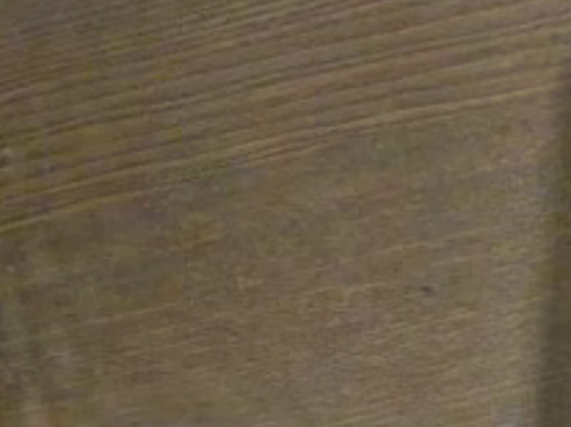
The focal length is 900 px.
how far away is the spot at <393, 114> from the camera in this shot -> 344 millimetres.
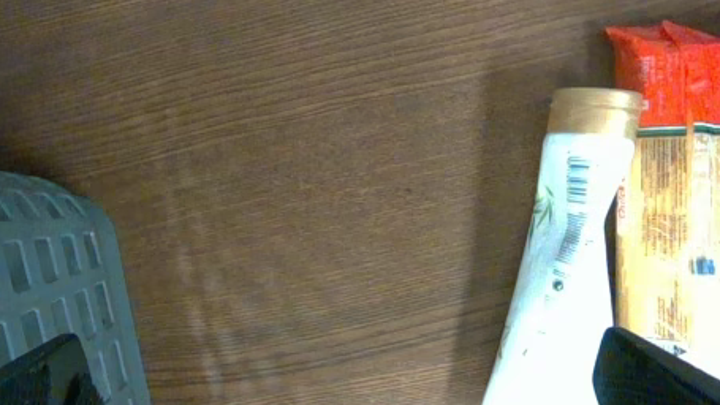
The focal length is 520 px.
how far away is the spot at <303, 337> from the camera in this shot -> 352 millimetres.
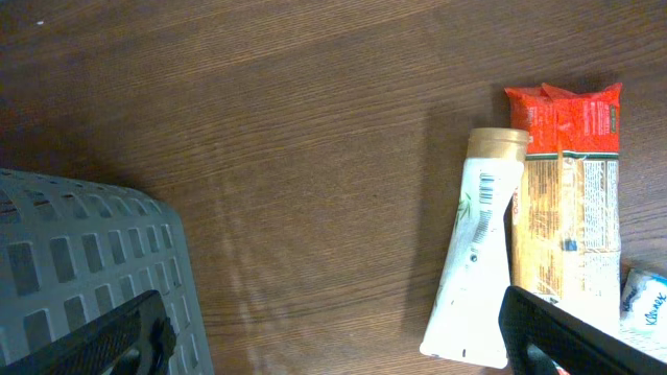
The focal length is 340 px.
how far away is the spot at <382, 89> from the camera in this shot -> 340 millimetres.
